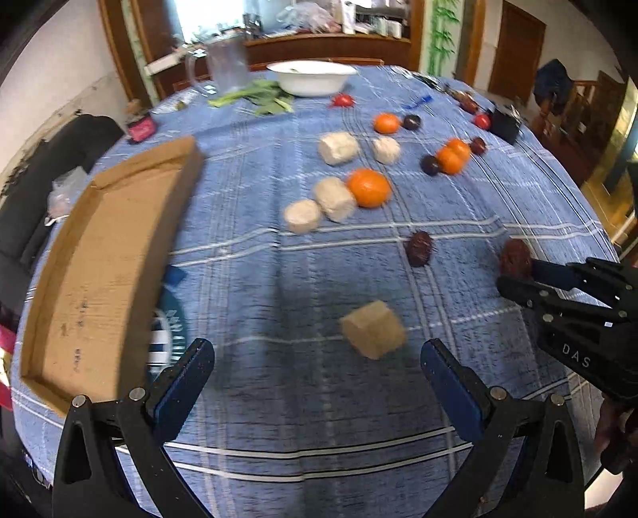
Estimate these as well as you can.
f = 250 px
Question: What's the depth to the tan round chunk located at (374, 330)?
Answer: 12.2 cm

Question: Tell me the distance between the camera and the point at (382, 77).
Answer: 41.6 cm

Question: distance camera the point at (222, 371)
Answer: 13.6 cm

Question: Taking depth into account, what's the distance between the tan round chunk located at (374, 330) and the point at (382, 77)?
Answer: 56.1 cm

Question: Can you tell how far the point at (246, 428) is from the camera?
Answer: 11.6 cm

